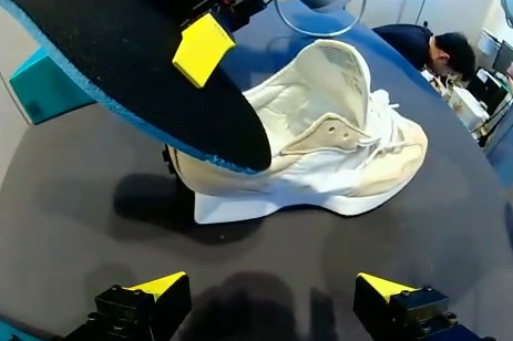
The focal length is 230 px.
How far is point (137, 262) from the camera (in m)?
0.196
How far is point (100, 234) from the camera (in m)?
0.206
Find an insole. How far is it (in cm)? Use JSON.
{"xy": [110, 51], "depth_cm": 5.7}
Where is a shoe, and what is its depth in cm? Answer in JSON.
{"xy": [331, 144], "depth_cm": 16.7}
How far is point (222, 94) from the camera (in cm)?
12.5
